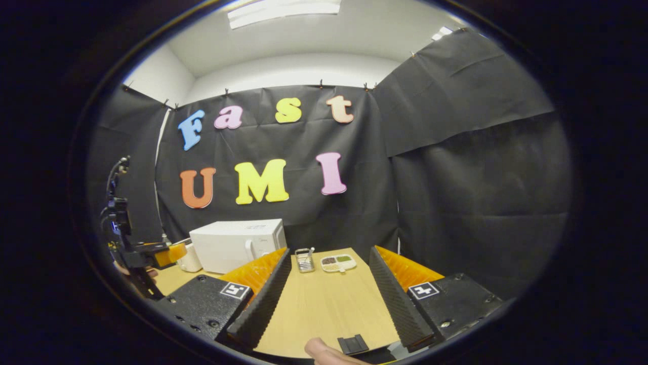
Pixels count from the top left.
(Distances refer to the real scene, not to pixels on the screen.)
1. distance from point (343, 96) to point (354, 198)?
About 90.0 cm.
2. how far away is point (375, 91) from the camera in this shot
Estimated at 106.6 cm.
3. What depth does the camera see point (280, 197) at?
98.4 cm or so.
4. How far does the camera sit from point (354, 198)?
Depth: 104.5 cm.
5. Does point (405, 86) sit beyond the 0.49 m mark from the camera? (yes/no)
Yes.
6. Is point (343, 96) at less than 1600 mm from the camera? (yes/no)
Yes.
